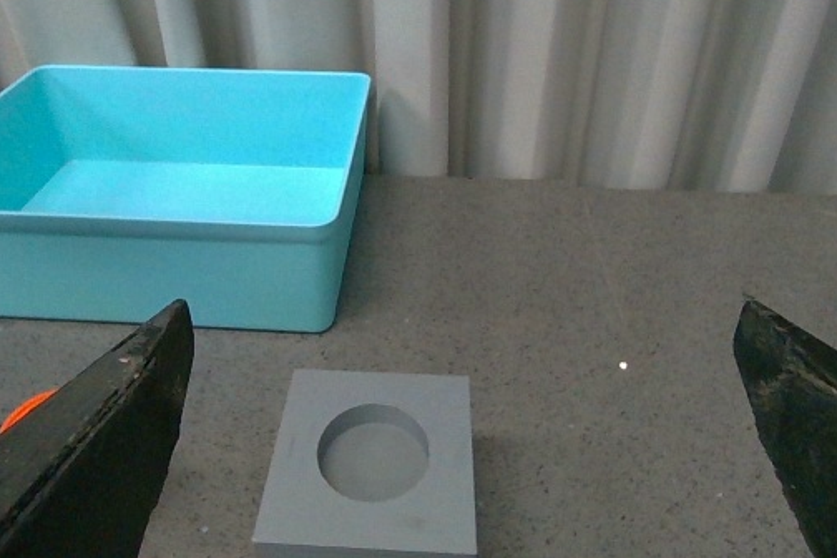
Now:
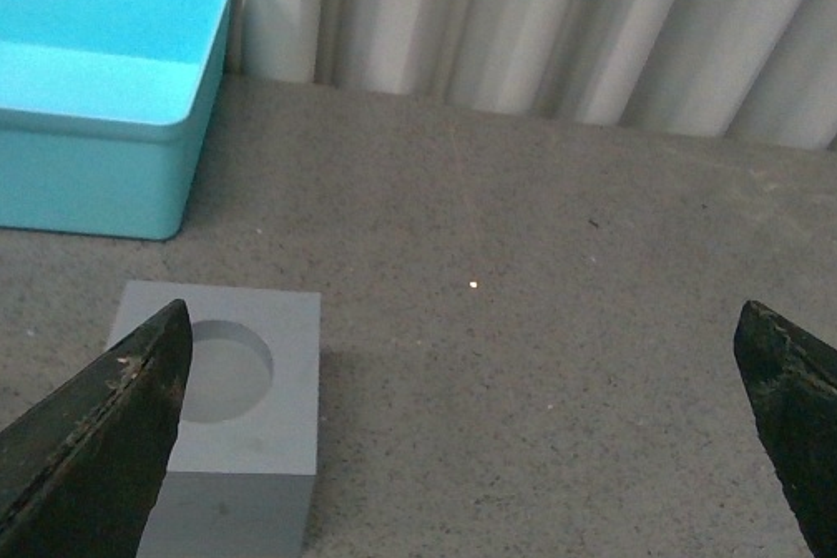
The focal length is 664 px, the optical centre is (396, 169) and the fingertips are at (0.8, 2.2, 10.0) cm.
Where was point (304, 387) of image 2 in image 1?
[459, 468]
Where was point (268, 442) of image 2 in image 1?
[428, 521]
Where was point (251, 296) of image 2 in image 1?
[403, 381]
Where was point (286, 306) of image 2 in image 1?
[437, 390]
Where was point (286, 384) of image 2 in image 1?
[442, 465]
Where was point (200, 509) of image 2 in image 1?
out of view
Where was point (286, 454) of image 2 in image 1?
[446, 533]
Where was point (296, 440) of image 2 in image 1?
[455, 520]
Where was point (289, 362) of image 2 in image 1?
[444, 444]
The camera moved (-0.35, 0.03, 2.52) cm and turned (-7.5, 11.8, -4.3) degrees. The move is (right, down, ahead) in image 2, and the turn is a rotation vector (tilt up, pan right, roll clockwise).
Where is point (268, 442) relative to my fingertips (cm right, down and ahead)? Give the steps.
Match in image 1: (428, 521)
Lens distortion: small
With the camera's turn undone = (428, 521) rotated by (7.5, -11.8, 4.3) degrees = (270, 417)
Parallax in y = 417 - 442 = -25 px
Pixels from centre = 417 - 169 = 248 px
Depth = (focal length × move down - pixels from centre × move ahead) / parallax = (664 × 0.03 - 248 × 2.52) / (-25) = (19.92 - 624.96) / (-25) = -605.04 / (-25) = 24.2 cm
Right of the camera = (x - centre x) × depth / focal length = (268 - 396) × 24.2 / 664 = -4.7 cm
Down from the camera = (y - centre y) × depth / focal length = (442 - 169) × 24.2 / 664 = 9.9 cm
From the fingertips = (right, down, depth) - fingertips = (-4.7, 9.9, 24.2) - (0.8, 2.2, 10.0) = (-5.5, 7.7, 14.2) cm
If I closed now, would that point be between the fingertips? no
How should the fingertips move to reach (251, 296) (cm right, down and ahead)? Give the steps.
Match in image 1: (403, 381)
Lens distortion: small
With the camera's turn undone = (403, 381) rotated by (7.5, -11.8, 4.3) degrees = (254, 287)
Parallax in y = 287 - 296 = -9 px, too small to triangulate
Depth by eye ≈ 30.5 cm
Right of the camera = (x - centre x) × depth / focal length = (251 - 396) × 30.5 / 664 = -6.7 cm
Down from the camera = (y - centre y) × depth / focal length = (296 - 169) × 30.5 / 664 = 5.8 cm
From the fingertips = (right, down, depth) - fingertips = (-6.7, 5.8, 30.5) - (0.8, 2.2, 10.0) = (-7.5, 3.6, 20.5) cm
If I closed now, would that point be between the fingertips? no
